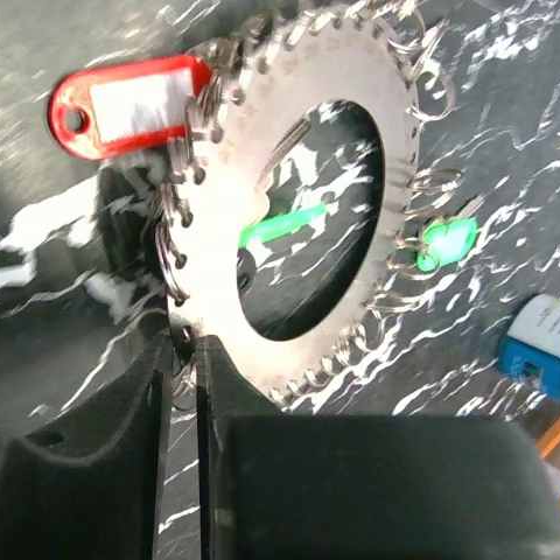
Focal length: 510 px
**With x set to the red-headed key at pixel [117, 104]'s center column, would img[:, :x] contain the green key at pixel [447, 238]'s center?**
no

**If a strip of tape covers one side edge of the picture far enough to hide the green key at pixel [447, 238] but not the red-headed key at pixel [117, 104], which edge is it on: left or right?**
right

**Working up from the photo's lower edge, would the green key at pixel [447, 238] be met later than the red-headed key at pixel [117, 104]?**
no

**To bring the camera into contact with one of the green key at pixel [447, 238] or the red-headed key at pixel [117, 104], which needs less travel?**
the red-headed key

